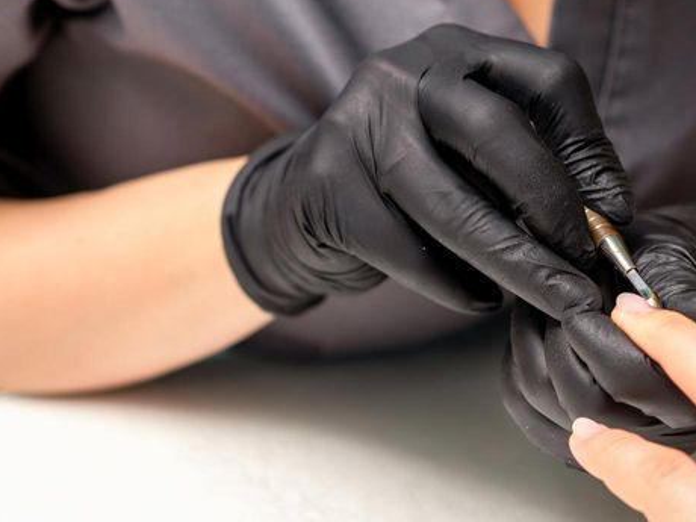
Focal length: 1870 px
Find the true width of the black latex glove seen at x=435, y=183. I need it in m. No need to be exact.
about 0.11 meters

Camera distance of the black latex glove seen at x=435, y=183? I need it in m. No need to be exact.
about 0.73 meters

